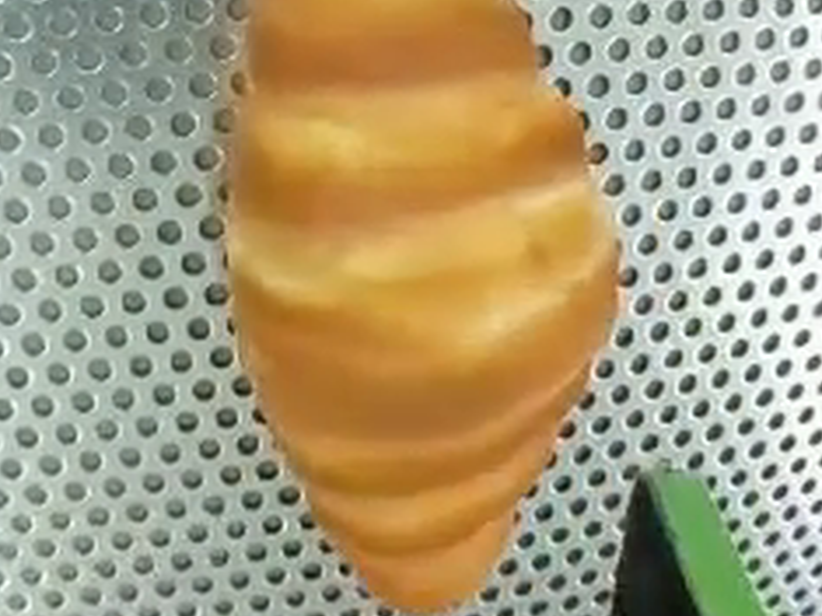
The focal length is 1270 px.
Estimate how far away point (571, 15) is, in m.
0.235
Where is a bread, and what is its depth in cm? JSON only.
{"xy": [421, 239], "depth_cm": 19.5}
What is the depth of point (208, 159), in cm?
23.7
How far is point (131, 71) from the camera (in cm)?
22.7
